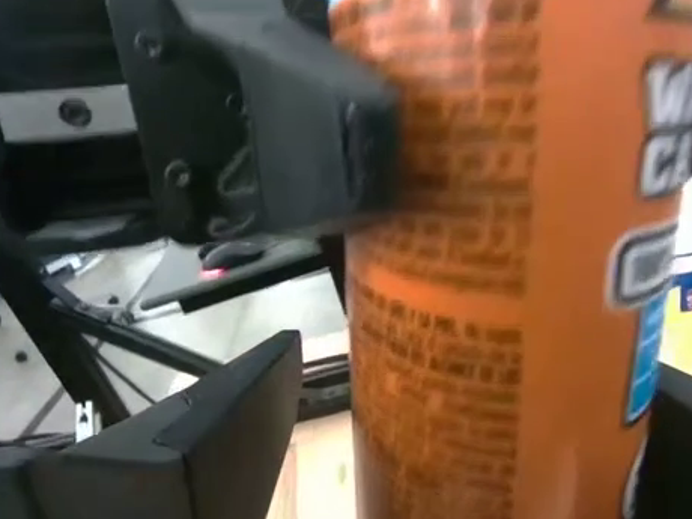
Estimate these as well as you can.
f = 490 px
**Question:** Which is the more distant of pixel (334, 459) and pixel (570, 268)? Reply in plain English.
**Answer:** The farther one is pixel (334, 459).

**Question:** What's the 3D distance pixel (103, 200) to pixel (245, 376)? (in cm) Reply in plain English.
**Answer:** Just about 6.7 centimeters.

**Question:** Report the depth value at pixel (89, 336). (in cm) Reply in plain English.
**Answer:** Its depth is about 58.5 centimeters.

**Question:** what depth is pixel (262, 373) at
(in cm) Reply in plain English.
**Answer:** The camera is 8.3 centimeters from pixel (262, 373).

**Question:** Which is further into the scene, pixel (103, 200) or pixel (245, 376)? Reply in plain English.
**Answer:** That would be pixel (103, 200).

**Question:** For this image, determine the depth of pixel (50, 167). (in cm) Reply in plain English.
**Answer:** Pixel (50, 167) sits about 11.5 centimeters away.

